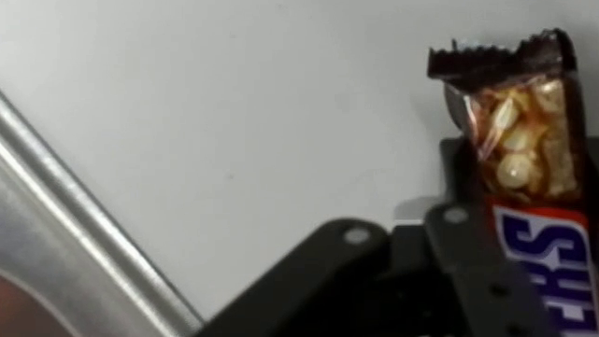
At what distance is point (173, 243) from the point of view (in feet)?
0.639

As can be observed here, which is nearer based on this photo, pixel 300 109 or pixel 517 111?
pixel 517 111

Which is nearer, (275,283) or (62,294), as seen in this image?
(275,283)

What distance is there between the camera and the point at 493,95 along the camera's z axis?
148mm

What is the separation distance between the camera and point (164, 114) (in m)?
0.183

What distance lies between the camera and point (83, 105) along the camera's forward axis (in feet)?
0.612

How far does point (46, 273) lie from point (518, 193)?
130mm

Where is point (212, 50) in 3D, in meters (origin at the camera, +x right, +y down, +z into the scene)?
(-0.022, -0.030, 0.175)

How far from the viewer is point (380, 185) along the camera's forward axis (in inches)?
7.02

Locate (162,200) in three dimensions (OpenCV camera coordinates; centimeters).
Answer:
(-3.6, 0.8, 19.1)

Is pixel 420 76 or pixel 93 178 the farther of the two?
pixel 93 178

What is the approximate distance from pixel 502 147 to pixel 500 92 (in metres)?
0.012

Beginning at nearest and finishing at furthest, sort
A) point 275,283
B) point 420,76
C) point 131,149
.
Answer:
1. point 275,283
2. point 420,76
3. point 131,149

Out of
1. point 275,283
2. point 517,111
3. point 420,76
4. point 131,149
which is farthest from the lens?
point 131,149

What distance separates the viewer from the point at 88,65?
183mm

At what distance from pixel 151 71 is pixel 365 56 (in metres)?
0.055

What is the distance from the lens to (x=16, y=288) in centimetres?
20.6

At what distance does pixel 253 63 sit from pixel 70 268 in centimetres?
7.7

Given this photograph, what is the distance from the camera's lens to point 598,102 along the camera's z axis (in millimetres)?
161

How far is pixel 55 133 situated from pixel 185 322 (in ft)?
0.205

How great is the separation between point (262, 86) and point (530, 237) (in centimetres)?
7.6

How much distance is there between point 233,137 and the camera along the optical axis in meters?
0.182

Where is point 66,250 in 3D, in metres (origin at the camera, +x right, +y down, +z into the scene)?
(-0.061, 0.021, 0.197)
